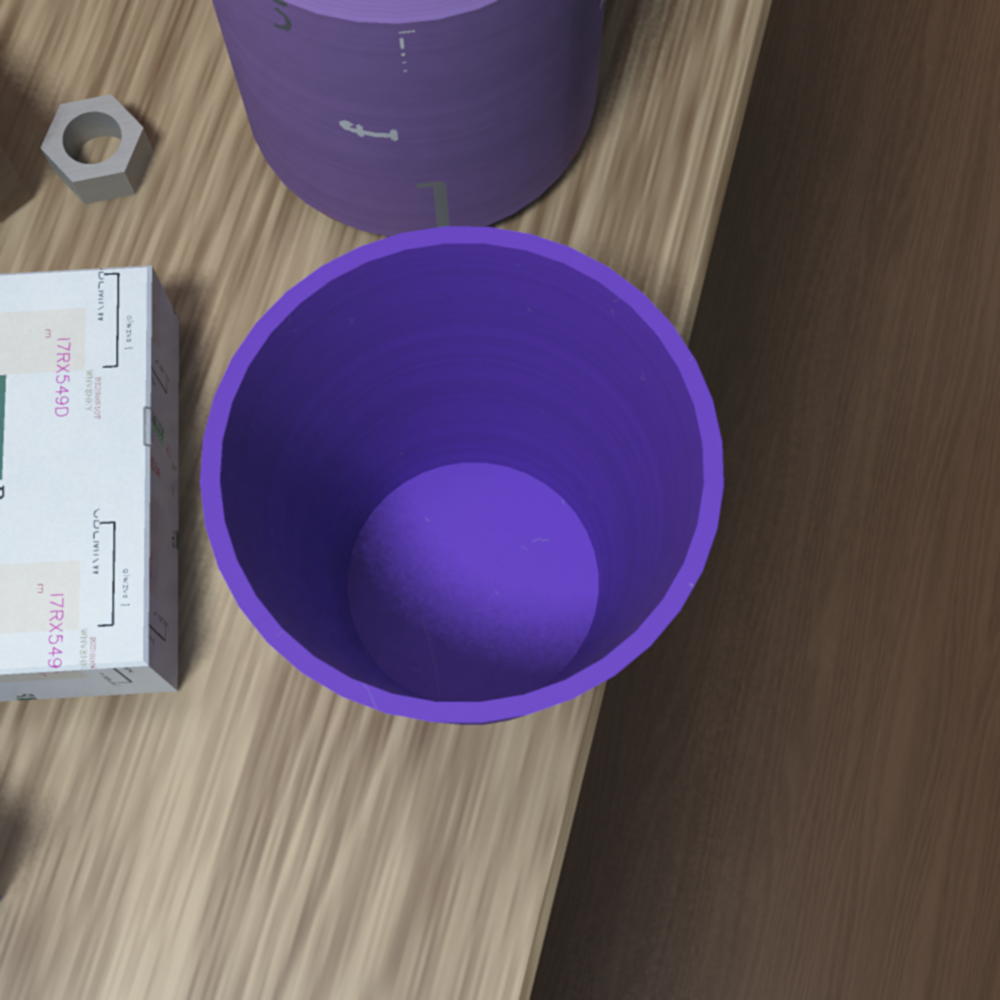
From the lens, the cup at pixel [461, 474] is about 32 centimeters away.
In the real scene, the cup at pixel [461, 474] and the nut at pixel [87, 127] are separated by 11 centimeters, point to point.
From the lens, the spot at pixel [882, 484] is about 103 centimeters away.
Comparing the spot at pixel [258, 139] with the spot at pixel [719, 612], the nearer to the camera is the spot at pixel [258, 139].
